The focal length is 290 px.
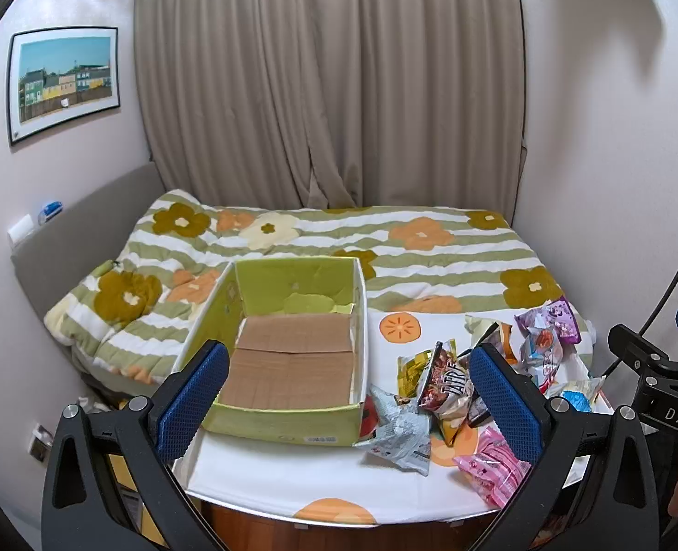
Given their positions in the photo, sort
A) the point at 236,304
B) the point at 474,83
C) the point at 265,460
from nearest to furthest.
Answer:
the point at 265,460 < the point at 236,304 < the point at 474,83

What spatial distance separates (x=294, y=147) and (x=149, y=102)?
3.166 feet

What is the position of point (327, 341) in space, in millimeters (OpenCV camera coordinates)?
(-22, 122, 521)

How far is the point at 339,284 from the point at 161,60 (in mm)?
1630

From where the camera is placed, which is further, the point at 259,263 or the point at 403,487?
the point at 259,263

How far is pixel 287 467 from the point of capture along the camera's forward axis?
33.2 cm

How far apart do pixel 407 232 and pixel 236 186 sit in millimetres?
1031

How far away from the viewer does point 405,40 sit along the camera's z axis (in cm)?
100.4

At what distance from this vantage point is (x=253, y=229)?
1280 mm

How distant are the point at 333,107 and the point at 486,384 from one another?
1457mm

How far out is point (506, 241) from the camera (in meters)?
1.114

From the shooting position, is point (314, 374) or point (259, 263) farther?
point (259, 263)

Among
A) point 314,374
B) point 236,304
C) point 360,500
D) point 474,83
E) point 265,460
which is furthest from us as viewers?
point 474,83

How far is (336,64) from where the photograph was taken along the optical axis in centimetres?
111.8

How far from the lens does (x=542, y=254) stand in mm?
1139

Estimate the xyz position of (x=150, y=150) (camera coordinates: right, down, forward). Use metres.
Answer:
(-1.175, -0.747, 1.355)

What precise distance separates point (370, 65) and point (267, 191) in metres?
0.915

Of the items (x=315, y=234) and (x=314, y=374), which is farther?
(x=315, y=234)

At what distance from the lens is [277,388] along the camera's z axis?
444 mm

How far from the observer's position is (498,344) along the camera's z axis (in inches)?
15.11

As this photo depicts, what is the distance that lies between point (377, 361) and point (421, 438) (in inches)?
7.54

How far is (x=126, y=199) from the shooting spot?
114.2 cm

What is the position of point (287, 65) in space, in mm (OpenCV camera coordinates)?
(-266, -1030, 1114)
